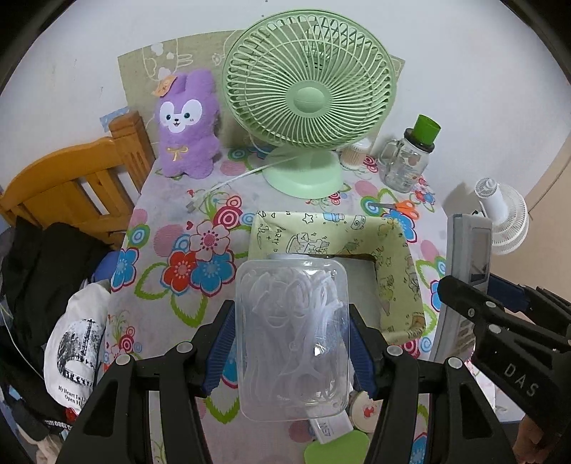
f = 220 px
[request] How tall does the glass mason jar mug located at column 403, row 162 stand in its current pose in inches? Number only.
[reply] 4
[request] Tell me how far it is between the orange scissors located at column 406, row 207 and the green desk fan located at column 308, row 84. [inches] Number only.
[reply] 14
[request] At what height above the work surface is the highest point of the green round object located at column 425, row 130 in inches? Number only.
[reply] 7
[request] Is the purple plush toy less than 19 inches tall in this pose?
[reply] Yes
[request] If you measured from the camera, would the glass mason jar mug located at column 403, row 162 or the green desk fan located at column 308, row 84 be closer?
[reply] green desk fan
